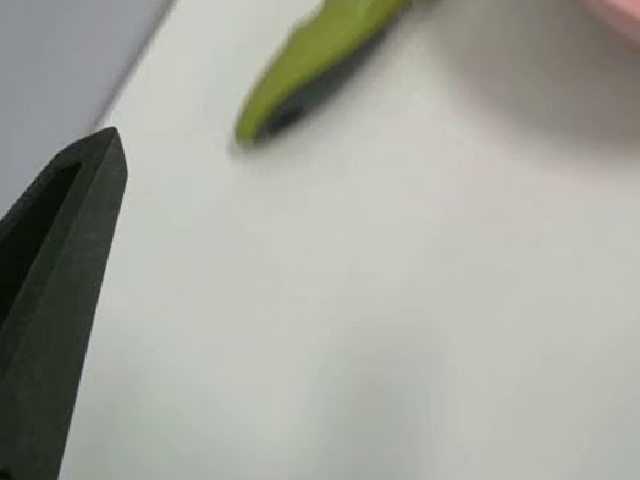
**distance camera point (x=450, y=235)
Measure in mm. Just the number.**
289

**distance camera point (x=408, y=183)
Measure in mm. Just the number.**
298

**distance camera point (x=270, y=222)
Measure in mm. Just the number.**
313

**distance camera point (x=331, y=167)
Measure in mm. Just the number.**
309

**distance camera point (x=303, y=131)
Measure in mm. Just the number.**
316

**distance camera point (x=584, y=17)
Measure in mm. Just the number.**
286

